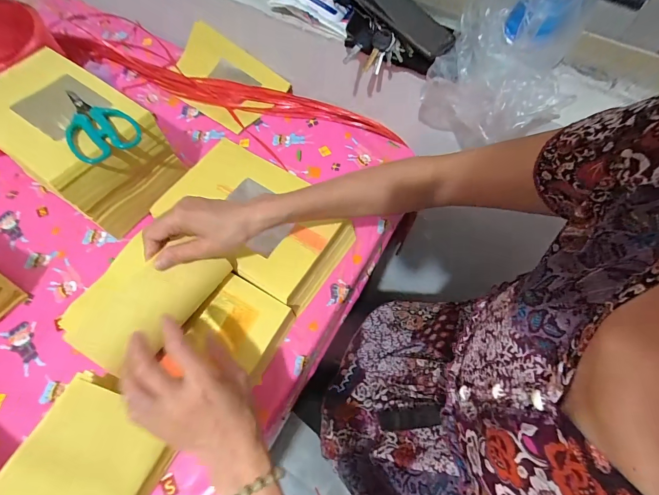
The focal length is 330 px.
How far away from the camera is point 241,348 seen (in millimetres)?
392

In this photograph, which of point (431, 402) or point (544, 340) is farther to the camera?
point (431, 402)

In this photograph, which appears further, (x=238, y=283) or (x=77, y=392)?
(x=238, y=283)

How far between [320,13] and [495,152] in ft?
1.316

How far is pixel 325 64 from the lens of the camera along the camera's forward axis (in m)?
0.603

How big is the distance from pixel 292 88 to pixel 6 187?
53.7 cm

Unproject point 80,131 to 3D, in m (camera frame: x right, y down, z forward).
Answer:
(-0.325, -0.151, 0.421)

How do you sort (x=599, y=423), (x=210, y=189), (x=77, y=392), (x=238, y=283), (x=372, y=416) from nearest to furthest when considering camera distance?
(x=599, y=423), (x=77, y=392), (x=238, y=283), (x=210, y=189), (x=372, y=416)

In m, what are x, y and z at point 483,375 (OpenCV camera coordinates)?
(0.143, 0.119, 0.314)

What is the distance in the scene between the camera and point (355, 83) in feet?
1.968

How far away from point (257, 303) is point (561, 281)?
0.314 meters

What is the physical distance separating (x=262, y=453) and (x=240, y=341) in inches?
5.36

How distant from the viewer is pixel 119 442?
0.324 meters

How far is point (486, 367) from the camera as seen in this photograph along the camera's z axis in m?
0.313

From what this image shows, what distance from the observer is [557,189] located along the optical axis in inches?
11.39

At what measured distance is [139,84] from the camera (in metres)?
0.661

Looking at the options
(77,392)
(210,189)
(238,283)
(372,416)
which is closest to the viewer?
(77,392)

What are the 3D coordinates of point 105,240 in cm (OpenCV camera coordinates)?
(-35.1, -1.1, 50.8)

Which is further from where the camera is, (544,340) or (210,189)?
(210,189)

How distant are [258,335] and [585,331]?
315mm

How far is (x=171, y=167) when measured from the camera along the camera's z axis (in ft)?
1.727

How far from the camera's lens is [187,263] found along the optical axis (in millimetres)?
371

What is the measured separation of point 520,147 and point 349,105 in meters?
0.409
